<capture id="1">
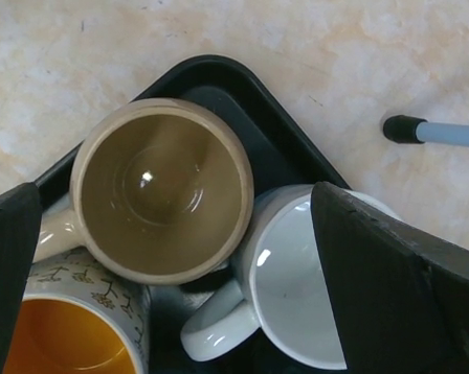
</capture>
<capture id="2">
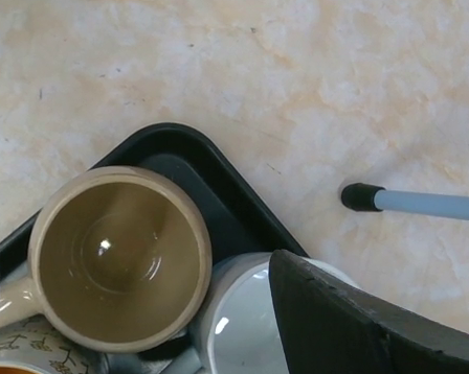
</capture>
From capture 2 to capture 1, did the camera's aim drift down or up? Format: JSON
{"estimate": "down"}
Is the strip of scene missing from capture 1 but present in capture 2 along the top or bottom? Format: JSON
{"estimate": "top"}
